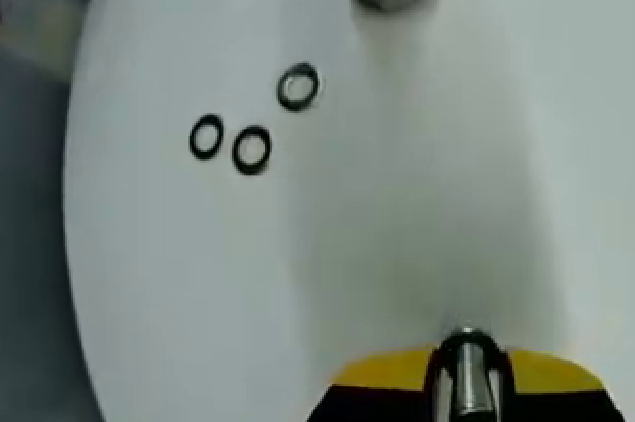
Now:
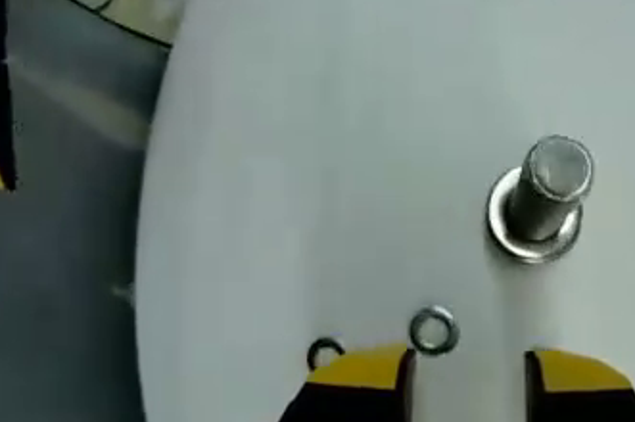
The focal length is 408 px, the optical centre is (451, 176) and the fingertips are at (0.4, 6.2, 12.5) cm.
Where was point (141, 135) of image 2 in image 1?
[69, 50]
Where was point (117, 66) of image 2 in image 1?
out of view
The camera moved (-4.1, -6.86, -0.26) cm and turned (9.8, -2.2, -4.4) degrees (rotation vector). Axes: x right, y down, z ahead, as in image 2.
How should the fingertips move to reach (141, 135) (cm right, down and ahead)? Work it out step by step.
Match in image 1: (69, 50)
Lens distortion: too large to triangulate
Depth ≈ 19.7 cm
Right of the camera ≈ -19.1 cm
Down from the camera ≈ -2.5 cm
From the fingertips = (right, down, depth) - fingertips = (-19.1, -2.5, 19.7) - (0.4, 6.2, 12.5) = (-19.5, -8.7, 7.2) cm
Between the fingers? no
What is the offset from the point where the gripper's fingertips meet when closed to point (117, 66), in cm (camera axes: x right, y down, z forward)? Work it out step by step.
Match in image 1: out of view, so can't triangulate
Depth ≈ 18.5 cm
Right of the camera ≈ -20.9 cm
Down from the camera ≈ -6.9 cm
From the fingertips = (right, down, depth) - fingertips = (-20.9, -6.9, 18.5) - (0.4, 6.2, 12.5) = (-21.3, -13.1, 6.0) cm
Between the fingers? no
